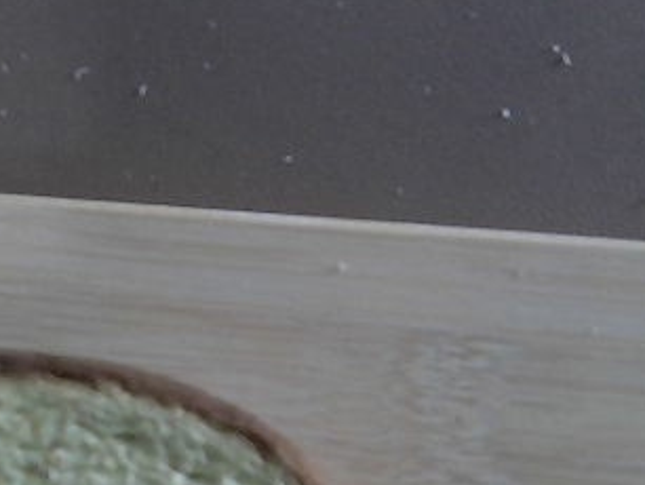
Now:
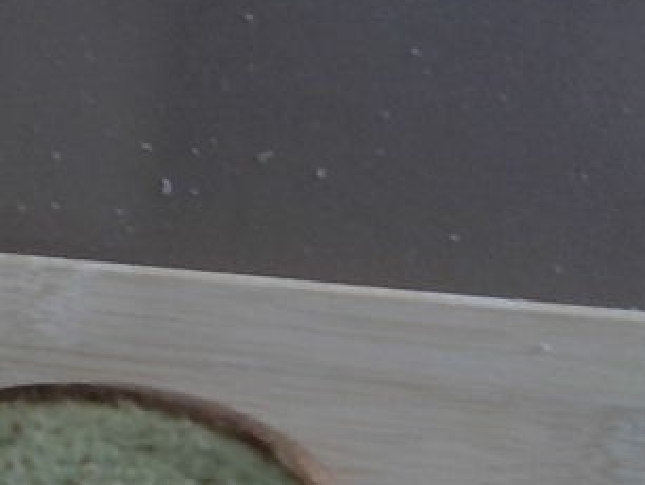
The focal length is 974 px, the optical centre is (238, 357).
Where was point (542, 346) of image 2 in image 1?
[338, 266]
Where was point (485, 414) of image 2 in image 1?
[277, 342]
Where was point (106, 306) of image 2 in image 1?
out of view
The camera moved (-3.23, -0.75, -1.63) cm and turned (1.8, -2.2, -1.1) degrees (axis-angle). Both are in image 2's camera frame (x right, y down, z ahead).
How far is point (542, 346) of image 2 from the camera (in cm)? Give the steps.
In image 1: (338, 266)
Lens distortion: small
With the camera's turn undone = (338, 266) rotated by (-1.8, 2.2, 1.1) degrees = (377, 299)
Shift in x = 377 - 542 = -165 px
Pixels from centre = 377 - 238 = 139 px
Depth = (focal length · move right - pixels from centre · move ahead) / shift = (974 · (-3.23) - 139 · (-1.63)) / (-165) = (-3146.02 - (-226.57)) / (-165) = -2919.45 / (-165) = 17.7 cm
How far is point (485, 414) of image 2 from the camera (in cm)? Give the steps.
In image 1: (277, 342)
Lens distortion: small
With the camera's turn undone = (277, 342) rotated by (-1.8, 2.2, 1.1) degrees = (315, 374)
Shift in x = 315 - 485 = -170 px
Pixels from centre = 315 - 238 = 77 px
Depth = (focal length · move right - pixels from centre · move ahead) / shift = (974 · (-3.23) - 77 · (-1.63)) / (-170) = (-3146.02 - (-125.51)) / (-170) = -3020.51 / (-170) = 17.8 cm
